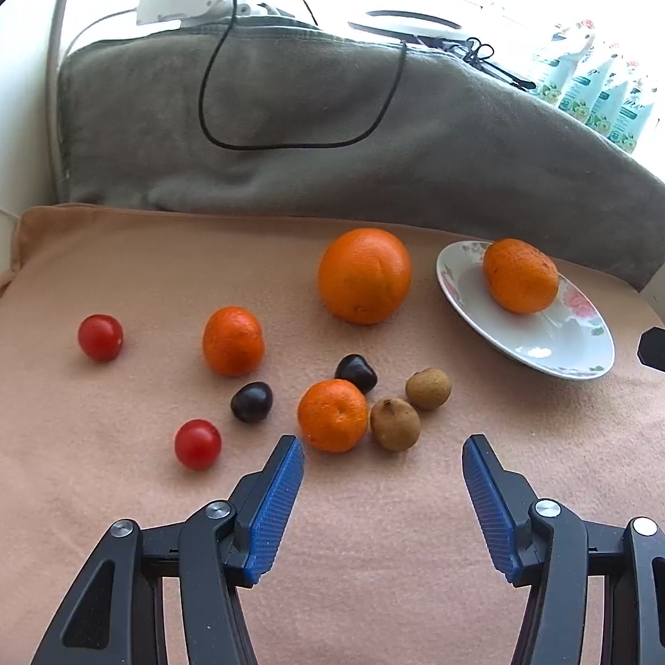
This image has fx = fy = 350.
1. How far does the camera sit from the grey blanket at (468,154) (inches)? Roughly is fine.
Approximately 11 inches.
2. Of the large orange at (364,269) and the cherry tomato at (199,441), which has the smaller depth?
It looks like the cherry tomato is nearer.
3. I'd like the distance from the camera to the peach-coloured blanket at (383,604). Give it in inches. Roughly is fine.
Roughly 5 inches from the viewpoint.
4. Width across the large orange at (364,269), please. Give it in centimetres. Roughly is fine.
6 centimetres wide.
